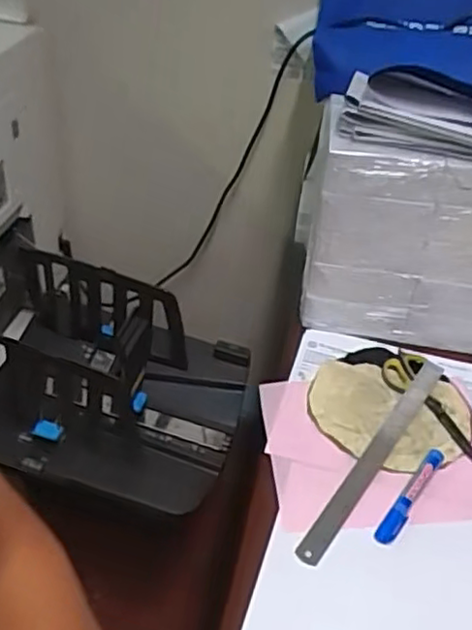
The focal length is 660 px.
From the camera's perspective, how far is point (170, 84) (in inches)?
49.85

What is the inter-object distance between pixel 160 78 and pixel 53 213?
1.214 ft

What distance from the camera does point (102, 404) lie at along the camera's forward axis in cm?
124.5

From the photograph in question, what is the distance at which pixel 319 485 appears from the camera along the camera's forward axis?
0.725 metres

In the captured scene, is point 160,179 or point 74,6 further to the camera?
point 160,179

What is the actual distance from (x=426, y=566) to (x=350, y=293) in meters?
0.351

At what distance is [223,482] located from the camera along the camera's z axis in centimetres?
117.4

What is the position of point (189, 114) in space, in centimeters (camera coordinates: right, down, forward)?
(-9.4, -40.2, 130.8)

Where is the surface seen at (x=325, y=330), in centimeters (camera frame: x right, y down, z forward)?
(12.4, 2.1, 91.3)

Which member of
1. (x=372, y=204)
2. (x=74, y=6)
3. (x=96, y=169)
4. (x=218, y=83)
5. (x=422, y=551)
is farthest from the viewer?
(x=96, y=169)

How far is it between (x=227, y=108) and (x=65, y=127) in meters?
0.341

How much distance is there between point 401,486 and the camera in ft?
2.401

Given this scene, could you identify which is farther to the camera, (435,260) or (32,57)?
(32,57)

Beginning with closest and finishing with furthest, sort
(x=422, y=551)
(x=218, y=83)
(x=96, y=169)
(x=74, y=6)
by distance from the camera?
(x=422, y=551)
(x=74, y=6)
(x=218, y=83)
(x=96, y=169)

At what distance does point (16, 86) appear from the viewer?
1.055 meters

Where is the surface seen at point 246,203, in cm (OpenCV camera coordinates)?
(2.3, -23.9, 139.2)

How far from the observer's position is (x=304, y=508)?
70.0cm

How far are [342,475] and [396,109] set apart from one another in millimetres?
417

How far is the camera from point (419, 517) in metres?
0.701

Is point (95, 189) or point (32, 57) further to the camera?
point (95, 189)

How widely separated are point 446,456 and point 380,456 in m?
0.077

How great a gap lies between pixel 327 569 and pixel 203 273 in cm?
92.5

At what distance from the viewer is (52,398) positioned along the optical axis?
1263 mm
